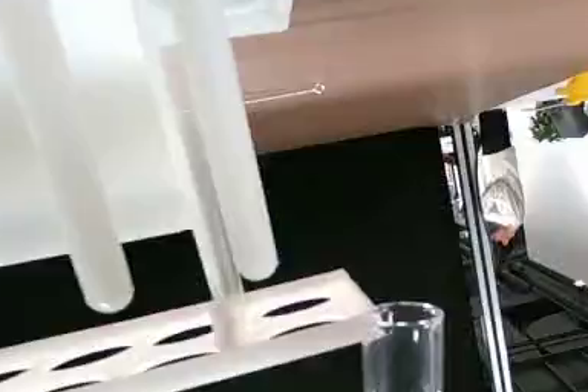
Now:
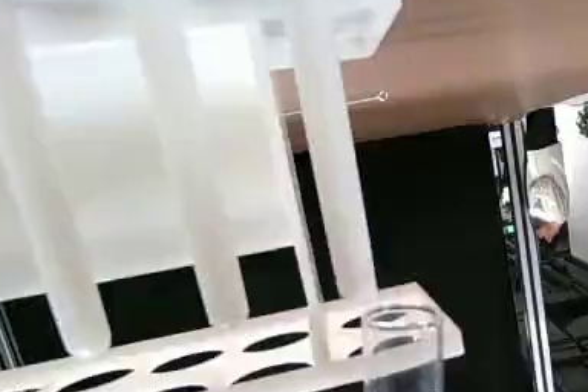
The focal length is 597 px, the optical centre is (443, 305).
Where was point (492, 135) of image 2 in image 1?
[444, 140]
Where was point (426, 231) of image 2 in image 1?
[379, 235]
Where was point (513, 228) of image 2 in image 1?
[468, 232]
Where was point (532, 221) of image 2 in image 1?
[486, 223]
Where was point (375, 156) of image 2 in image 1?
[325, 160]
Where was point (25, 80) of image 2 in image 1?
out of view
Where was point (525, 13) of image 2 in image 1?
out of view
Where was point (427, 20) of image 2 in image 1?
out of view
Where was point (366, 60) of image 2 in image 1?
[290, 44]
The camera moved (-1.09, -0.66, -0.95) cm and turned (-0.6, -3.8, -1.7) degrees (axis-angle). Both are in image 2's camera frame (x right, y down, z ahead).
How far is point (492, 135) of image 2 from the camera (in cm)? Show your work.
In image 1: (444, 140)
Lens distortion: small
Corrected for the turn = (444, 140) rotated by (0.6, 3.8, 1.7) degrees = (489, 134)
Disparity in x = 489 - 492 = -3 px, too small to triangulate
Depth by eye ≈ 129.5 cm
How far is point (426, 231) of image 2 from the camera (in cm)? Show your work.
In image 1: (379, 235)
Lens distortion: small
Corrected for the turn = (379, 235) rotated by (0.6, 3.8, 1.7) degrees = (421, 228)
Disparity in x = 421 - 426 = -5 px, too small to triangulate
Depth by eye ≈ 131.8 cm
